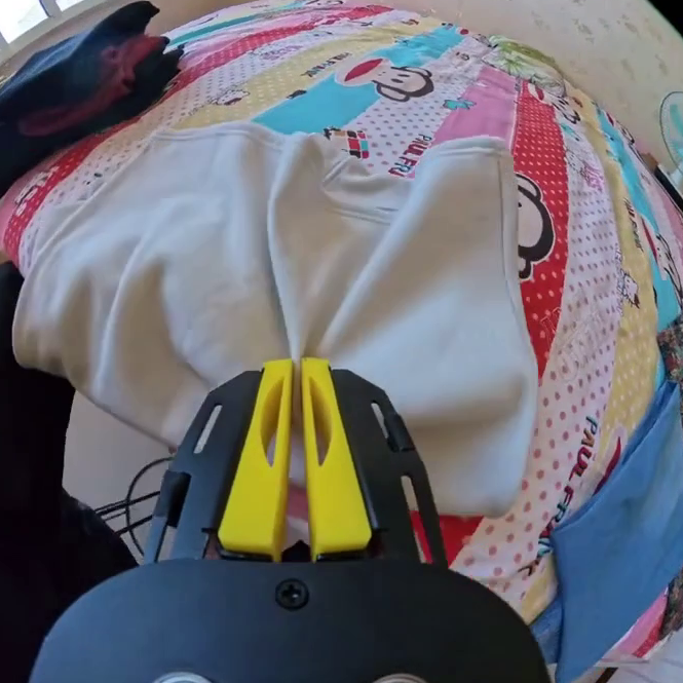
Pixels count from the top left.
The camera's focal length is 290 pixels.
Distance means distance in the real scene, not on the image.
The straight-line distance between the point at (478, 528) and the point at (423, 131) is 20.1 in.
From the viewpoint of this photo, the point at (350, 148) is 13.2 in away.
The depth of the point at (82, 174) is 11.3 in.
